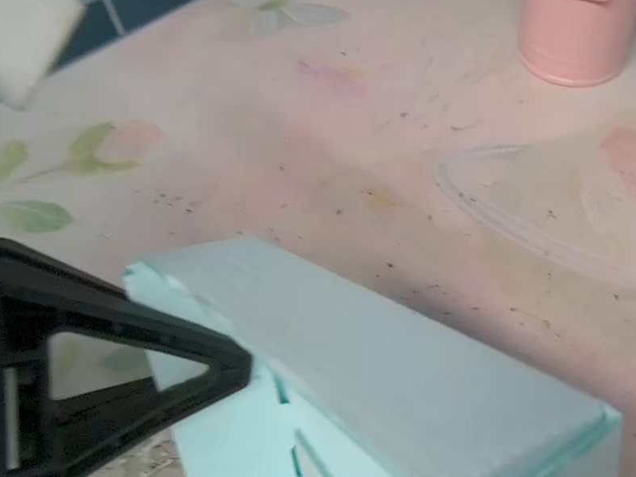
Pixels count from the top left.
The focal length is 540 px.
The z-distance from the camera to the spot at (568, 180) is 366 mm.
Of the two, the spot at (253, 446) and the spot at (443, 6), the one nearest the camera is the spot at (253, 446).
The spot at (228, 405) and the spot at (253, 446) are 23 mm apart.
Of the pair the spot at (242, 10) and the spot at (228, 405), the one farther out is the spot at (242, 10).
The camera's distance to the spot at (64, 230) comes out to 411 mm.
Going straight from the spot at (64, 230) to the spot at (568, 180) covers 340 mm.
